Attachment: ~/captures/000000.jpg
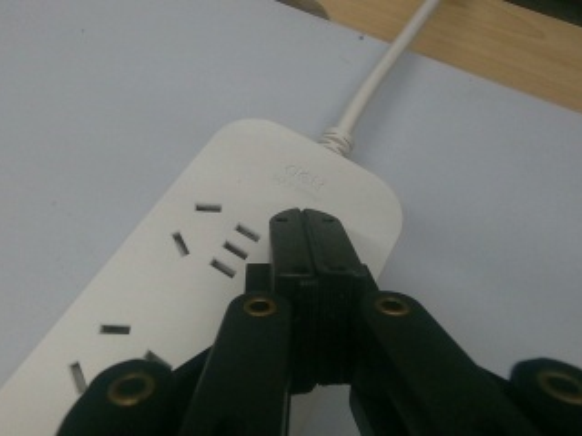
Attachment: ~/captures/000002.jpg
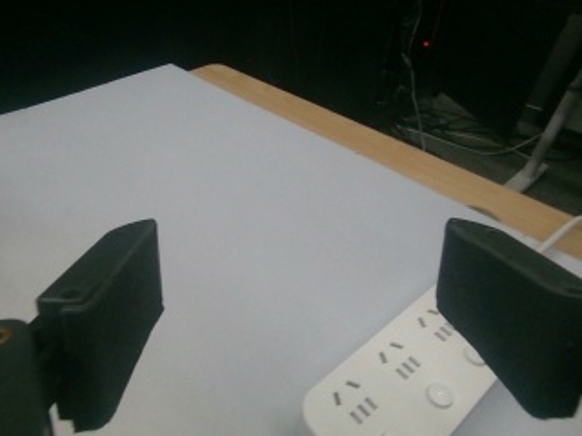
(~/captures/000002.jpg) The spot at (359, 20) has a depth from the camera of 1436 mm.
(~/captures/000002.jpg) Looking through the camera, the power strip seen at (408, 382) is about 243 mm away.
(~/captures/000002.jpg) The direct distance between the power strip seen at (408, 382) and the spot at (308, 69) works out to 1433 mm.
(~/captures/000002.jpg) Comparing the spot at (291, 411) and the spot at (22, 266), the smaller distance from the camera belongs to the spot at (291, 411).
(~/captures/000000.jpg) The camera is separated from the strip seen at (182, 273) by 107 mm.
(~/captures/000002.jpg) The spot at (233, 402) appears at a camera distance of 255 mm.
